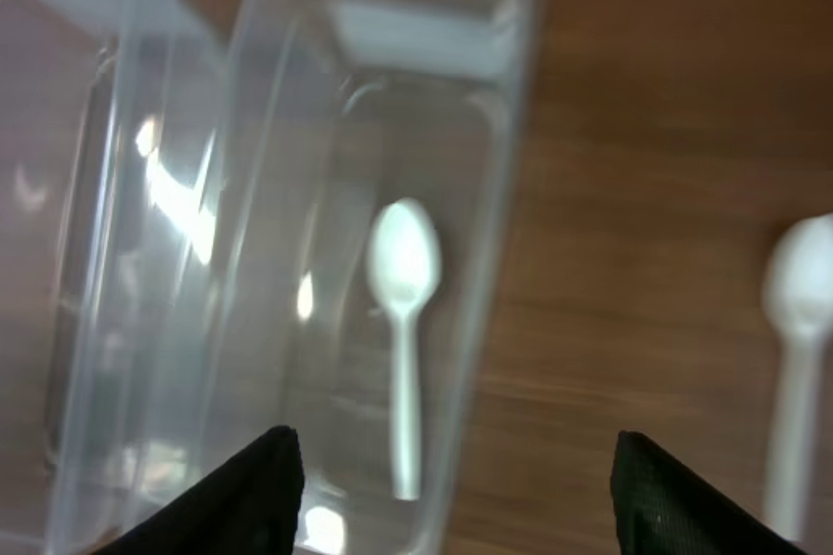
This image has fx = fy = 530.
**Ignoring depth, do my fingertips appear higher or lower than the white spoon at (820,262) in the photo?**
Lower

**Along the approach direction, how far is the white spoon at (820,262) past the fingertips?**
7in

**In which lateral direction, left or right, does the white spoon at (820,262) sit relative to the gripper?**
Right

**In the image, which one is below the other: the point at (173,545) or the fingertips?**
The point at (173,545)

